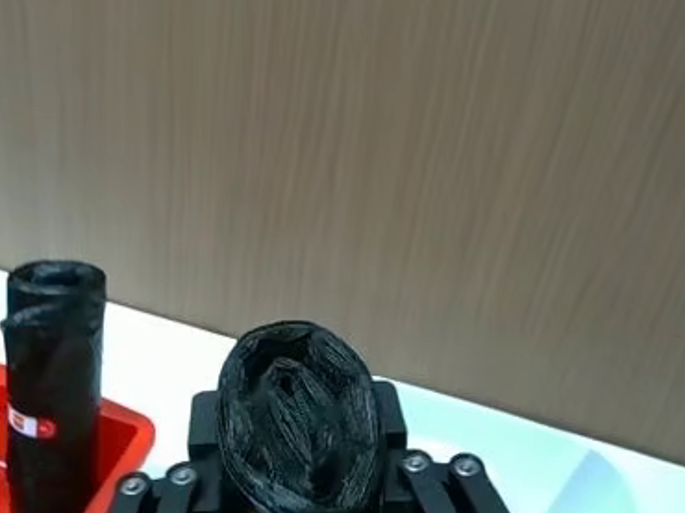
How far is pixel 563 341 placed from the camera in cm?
51.1

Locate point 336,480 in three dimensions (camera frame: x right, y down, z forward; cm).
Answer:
(-0.2, 4.0, 13.7)

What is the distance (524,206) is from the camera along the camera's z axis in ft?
1.532

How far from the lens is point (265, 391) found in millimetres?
146

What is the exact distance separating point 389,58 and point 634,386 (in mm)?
275

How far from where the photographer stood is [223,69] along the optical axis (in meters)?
0.467

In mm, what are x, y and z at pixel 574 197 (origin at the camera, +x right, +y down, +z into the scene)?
(141, -37, 456)

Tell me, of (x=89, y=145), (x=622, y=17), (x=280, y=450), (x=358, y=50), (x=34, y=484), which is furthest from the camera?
(x=89, y=145)

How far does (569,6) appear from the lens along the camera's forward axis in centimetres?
40.0

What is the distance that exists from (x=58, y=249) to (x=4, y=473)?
20.0cm

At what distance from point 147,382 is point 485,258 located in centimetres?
25.5

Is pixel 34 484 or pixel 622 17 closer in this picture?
pixel 34 484

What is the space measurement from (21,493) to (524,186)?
1.095 ft

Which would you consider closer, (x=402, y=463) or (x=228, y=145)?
(x=402, y=463)

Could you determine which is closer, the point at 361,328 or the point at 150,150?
the point at 150,150

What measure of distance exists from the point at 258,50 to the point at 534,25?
168 millimetres

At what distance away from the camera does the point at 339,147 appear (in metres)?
0.476

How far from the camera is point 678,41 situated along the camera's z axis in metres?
0.397

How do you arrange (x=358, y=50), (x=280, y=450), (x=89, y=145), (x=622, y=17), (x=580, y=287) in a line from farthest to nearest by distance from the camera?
(x=89, y=145), (x=580, y=287), (x=358, y=50), (x=622, y=17), (x=280, y=450)

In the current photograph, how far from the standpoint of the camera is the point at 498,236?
18.98 inches

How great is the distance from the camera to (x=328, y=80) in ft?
1.490

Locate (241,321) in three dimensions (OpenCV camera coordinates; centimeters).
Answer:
(-7.9, 5.0, 57.1)

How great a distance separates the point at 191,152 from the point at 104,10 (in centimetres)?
11.3
